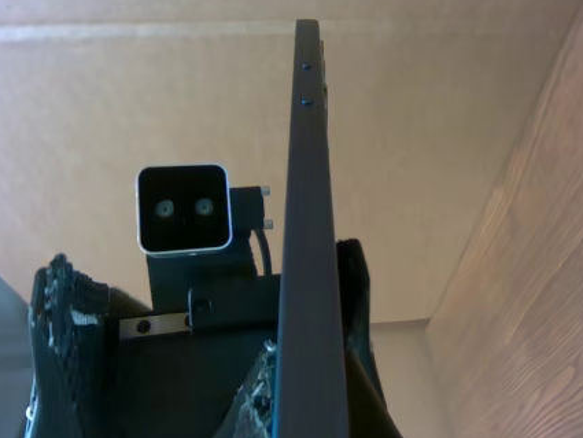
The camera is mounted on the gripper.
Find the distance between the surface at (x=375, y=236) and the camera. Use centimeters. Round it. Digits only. 72
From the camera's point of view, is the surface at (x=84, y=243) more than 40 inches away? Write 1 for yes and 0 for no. 0
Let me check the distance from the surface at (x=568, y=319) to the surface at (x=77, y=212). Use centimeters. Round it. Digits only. 65
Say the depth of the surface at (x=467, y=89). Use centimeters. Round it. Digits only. 50
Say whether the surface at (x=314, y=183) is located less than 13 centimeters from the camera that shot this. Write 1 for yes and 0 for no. 1
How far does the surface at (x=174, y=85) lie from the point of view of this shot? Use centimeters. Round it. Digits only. 49
